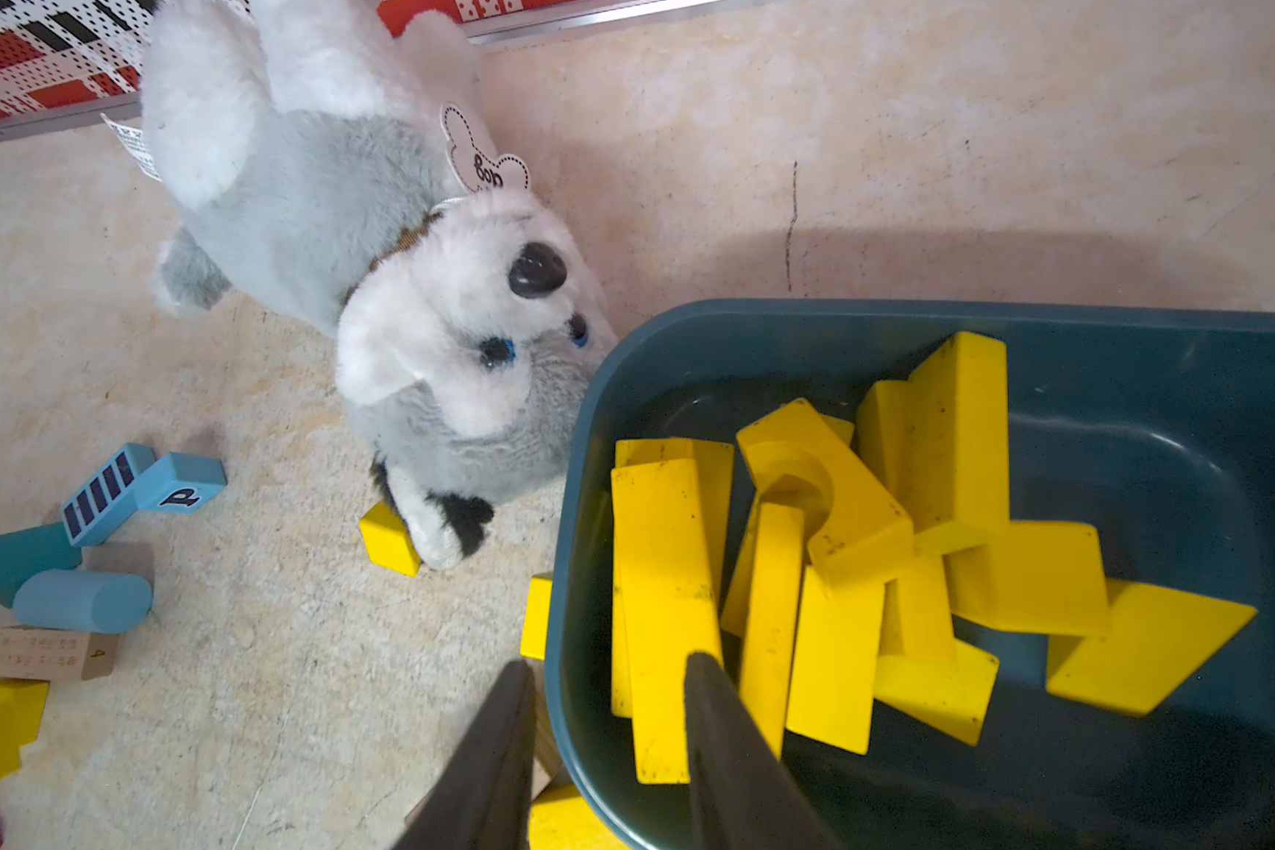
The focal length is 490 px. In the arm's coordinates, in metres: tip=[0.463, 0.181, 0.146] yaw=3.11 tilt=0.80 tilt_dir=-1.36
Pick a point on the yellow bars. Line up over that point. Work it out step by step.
Yellow bars: at (664, 595)
Where the gripper would land: (657, 654)
Error right in the picture ≈ 0.003 m
Error up in the picture ≈ 0.017 m
Picture right, in the arm's axes = (cos(yaw), sin(yaw)) = (cos(3.11), sin(3.11)) = (-1.000, 0.032)
Picture up, in the arm's axes = (-sin(yaw), cos(yaw)) = (-0.032, -1.000)
Move = error right × picture right + error up × picture up = 0.003 × (-1.000, 0.032) + 0.017 × (-0.032, -1.000) = (-0.004, -0.017) m
Goal = tip + move = (0.463, 0.181) + (-0.004, -0.017) = (0.459, 0.164) m
Length of the move = √((-0.004)² + (-0.017)²) = 0.017 m
Lined up before the move (within 0.02 m)? 0.017 < 0.02, so yes
